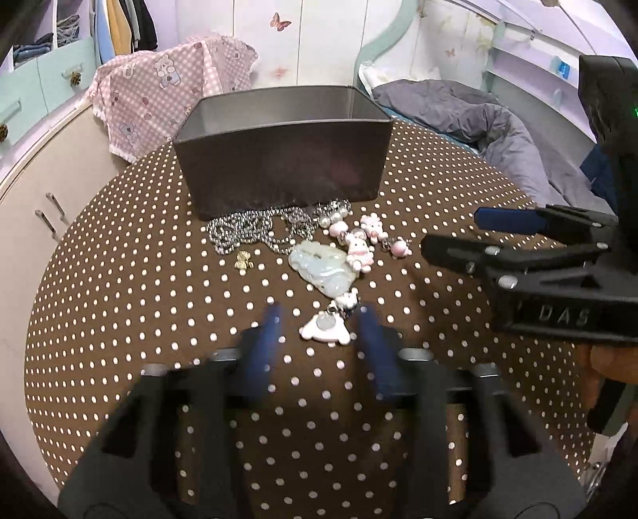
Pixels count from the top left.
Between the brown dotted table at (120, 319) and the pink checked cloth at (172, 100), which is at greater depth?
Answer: pink checked cloth
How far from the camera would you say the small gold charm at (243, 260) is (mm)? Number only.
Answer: 146
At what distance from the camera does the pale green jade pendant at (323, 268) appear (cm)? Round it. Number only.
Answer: 14
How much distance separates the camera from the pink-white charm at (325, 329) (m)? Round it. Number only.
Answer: 0.12
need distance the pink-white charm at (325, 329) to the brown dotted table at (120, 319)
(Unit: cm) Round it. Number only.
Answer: 13
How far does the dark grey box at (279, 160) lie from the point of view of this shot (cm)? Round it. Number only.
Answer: 15
